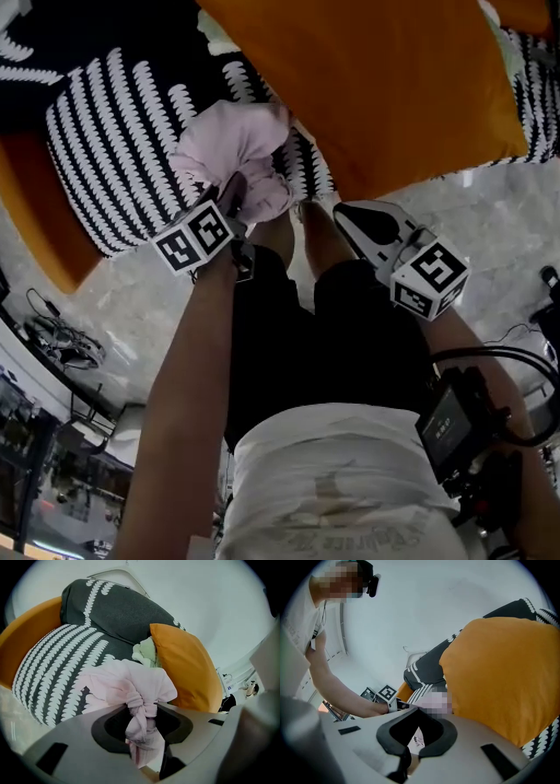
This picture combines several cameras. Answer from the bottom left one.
From the pale green cloth at (147, 651) to the orange cushion at (183, 665) it is 17.3 cm.
Of the orange cushion at (183, 665) and point (172, 694), the one nearer the lens is point (172, 694).
The camera sees the pale green cloth at (147, 651) at a depth of 30.7 cm.
Measured in 3D, the distance from point (180, 622) to point (172, 694) is 50.7 cm.
